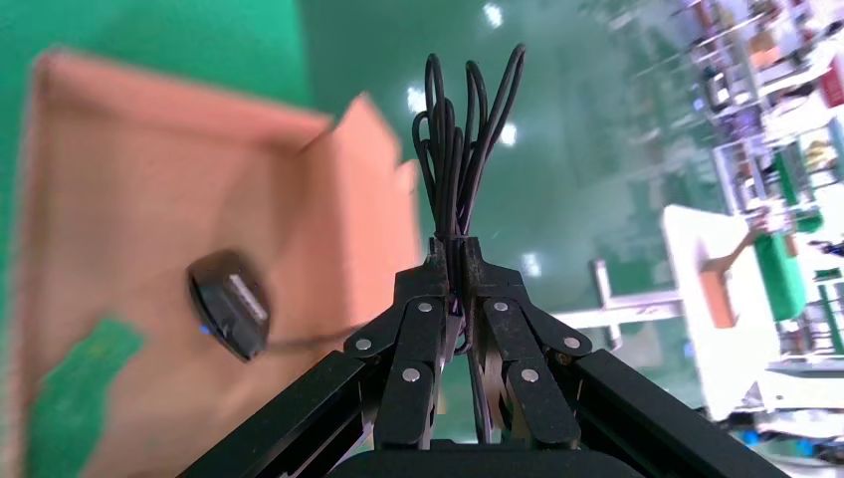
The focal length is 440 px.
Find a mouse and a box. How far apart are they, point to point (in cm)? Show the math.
Mouse: pixel (231, 301), depth ≈ 32.1 cm
Box: pixel (129, 189), depth ≈ 30.0 cm
Offset across the image ≈ 10.2 cm
Depth offset = 32.1 - 30.0 = 2.1 cm
Straight-line distance = √(offset across the image² + depth offset²) = √(10.2² + 2.1²) = 10.4 cm
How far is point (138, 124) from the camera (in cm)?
31.3
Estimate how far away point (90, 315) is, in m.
0.270
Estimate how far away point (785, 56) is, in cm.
441.0
